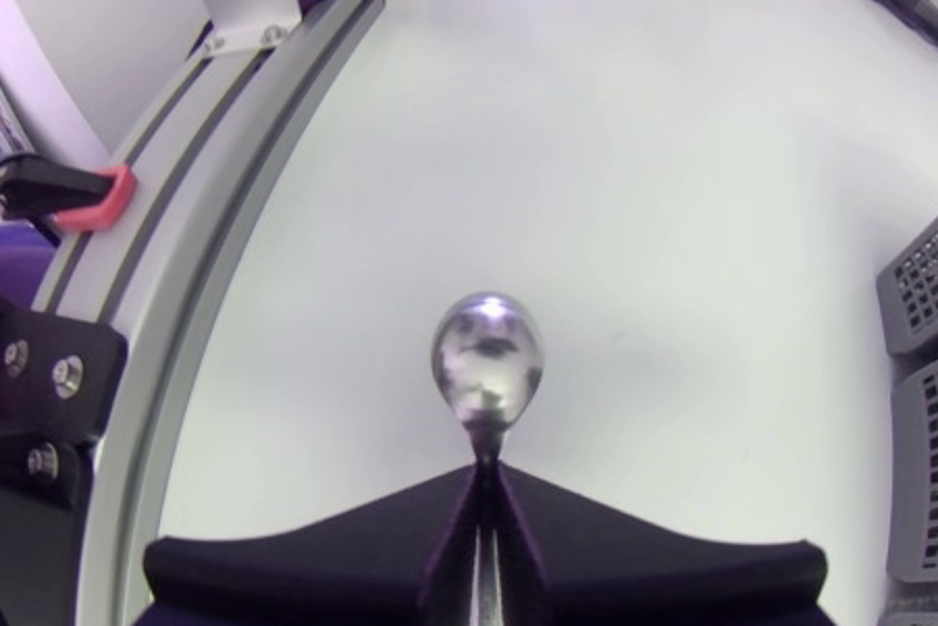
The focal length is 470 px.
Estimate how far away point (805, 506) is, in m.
0.140
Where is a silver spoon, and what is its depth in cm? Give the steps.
Location: (485, 342)
Edges: (444, 398), (540, 350)
Span in pixels = √((540 − 444)² + (398 − 350)²) = 107 px
True span ≈ 2.5 cm
Distance from the camera = focal length × true span / span in pixels = 470 × 2.5 / 107 = 11.0 cm
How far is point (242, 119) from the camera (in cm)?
15.8
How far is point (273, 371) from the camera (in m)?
0.156
